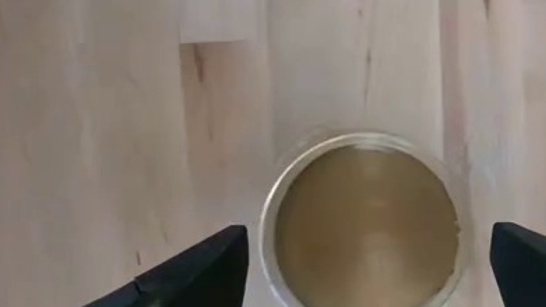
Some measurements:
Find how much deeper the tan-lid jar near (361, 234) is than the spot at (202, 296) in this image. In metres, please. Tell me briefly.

0.040 meters, approximately.

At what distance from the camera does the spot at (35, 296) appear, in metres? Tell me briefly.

It's 0.241 meters away.

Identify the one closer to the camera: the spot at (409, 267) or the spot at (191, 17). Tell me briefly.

The spot at (409, 267) is in front.

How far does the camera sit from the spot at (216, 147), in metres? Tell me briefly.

Somewhere near 0.233 meters.

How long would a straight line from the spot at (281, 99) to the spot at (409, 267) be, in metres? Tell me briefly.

Roughly 0.129 meters in a straight line.

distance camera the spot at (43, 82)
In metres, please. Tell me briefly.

It's about 0.232 meters away.

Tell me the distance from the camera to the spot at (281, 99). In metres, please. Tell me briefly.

About 0.230 meters from the camera.

